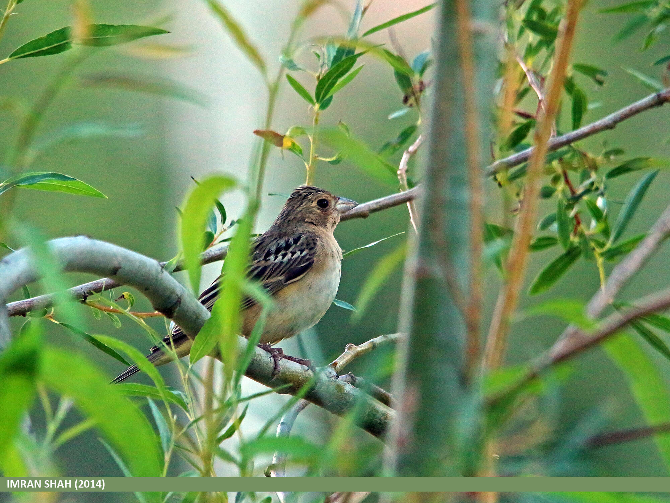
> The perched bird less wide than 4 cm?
Nope
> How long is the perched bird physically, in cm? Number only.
15.5
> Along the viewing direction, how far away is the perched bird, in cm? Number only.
52.9
